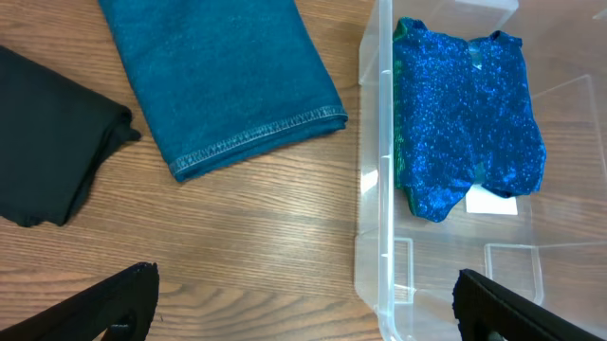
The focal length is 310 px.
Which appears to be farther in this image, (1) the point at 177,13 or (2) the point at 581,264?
(2) the point at 581,264

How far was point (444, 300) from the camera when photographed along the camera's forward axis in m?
0.359

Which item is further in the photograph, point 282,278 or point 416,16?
point 416,16

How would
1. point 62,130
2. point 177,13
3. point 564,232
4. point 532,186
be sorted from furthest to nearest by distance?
point 564,232
point 532,186
point 177,13
point 62,130

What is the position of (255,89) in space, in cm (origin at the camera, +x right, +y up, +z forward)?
(-5.5, 9.1, 34.2)

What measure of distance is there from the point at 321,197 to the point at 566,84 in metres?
0.365

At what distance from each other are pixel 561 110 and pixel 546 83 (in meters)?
0.043

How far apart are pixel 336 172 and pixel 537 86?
1.109 feet

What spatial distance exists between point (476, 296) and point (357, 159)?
1.048ft

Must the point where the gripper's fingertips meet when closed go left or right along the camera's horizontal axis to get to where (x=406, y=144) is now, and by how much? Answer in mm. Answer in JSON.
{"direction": "right", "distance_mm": 123}

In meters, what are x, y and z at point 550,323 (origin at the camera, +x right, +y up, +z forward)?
(0.050, -0.031, 0.062)

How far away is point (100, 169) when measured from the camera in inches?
13.88

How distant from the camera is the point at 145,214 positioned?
0.348m

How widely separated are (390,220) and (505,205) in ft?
0.852

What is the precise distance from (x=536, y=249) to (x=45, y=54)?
0.673 metres

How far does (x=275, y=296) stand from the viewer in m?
0.348

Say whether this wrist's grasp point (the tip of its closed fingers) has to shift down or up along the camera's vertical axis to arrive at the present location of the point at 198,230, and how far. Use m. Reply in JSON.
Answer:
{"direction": "down", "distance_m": 0.034}

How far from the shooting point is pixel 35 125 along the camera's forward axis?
31.4 centimetres

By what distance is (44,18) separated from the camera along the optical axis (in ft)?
1.261

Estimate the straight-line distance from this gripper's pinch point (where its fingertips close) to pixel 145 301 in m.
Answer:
0.046

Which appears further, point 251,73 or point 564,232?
point 564,232

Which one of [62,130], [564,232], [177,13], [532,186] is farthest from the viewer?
[564,232]

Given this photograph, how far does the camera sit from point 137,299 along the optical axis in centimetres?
8.4

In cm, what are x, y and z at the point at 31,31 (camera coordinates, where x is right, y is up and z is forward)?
(-33.9, 17.3, 37.8)

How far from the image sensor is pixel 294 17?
1.231 feet

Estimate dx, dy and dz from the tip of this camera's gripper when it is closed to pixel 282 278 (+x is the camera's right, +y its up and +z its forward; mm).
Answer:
(-25, -89, 258)

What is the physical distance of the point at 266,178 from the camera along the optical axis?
377mm
